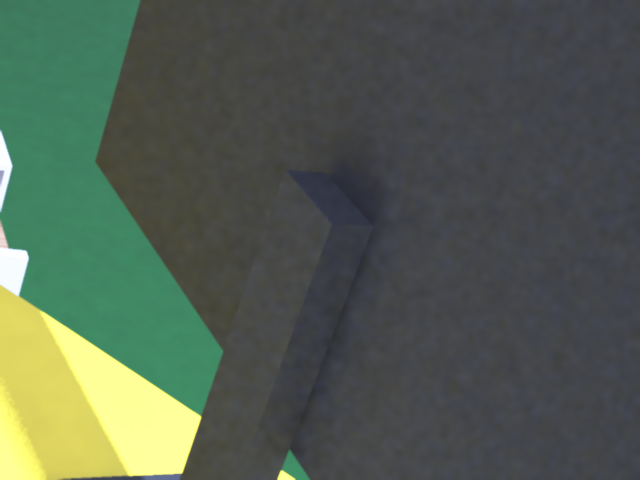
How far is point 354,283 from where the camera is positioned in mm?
794

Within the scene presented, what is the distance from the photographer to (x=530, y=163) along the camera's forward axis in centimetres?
67.9

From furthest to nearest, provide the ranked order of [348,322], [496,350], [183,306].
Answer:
1. [183,306]
2. [348,322]
3. [496,350]

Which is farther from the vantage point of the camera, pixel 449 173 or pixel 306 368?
pixel 306 368

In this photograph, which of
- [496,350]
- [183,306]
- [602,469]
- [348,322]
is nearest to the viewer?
[602,469]

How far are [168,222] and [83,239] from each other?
2285 mm

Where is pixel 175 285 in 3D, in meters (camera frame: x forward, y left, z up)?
(3.179, 0.298, -0.094)

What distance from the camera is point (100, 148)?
3.512 feet

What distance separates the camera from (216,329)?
918mm

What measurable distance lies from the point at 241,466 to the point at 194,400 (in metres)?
2.013

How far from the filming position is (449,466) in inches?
28.35

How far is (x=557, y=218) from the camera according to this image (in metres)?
0.662

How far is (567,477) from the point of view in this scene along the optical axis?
2.134 feet

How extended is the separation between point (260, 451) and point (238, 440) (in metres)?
0.015

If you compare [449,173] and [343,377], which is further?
[343,377]

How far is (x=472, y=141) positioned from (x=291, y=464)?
208.5 centimetres

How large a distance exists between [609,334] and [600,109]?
0.094m

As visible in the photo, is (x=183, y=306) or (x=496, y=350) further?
(x=183, y=306)

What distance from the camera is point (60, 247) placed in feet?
10.390

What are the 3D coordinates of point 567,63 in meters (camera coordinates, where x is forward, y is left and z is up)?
(0.660, -0.106, 0.076)

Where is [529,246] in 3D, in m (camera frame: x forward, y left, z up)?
(0.677, -0.092, -0.003)

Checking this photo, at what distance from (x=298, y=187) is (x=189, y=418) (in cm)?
33.8

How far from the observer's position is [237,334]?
842 millimetres
